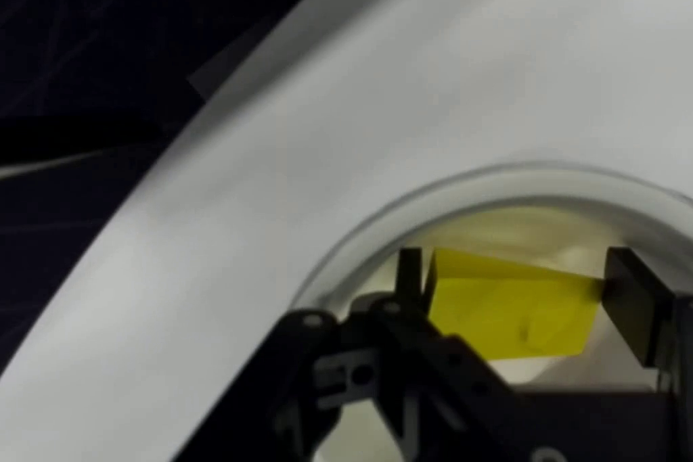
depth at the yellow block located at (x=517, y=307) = 6.1 inches
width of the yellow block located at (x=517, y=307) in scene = 1.3 inches
